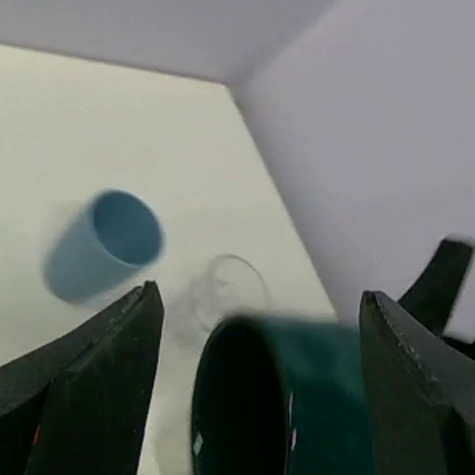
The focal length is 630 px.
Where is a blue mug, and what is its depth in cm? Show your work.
Location: (74, 279)
Edges: (45, 280), (151, 211)
Apparent size = sqrt((151 - 45)^2 + (280 - 211)^2) = 126 px
Real size: about 11.7 cm
Distance from the camera = focal length * real size / apparent size = 630 * 11.7 / 126 = 58.5 cm
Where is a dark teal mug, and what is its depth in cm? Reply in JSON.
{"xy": [271, 466], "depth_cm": 25.1}
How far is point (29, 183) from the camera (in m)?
0.633
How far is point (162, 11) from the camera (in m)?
0.775
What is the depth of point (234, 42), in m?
0.908
